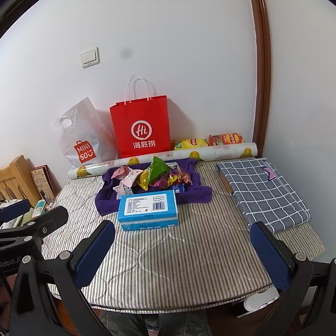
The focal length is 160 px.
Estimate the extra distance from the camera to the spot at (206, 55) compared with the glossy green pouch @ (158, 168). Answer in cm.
8.3
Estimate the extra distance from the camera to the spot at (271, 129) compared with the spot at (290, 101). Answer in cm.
18.2
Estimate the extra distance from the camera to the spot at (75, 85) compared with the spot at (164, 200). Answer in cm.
18.0
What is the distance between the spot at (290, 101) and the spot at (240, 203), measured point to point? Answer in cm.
49.5
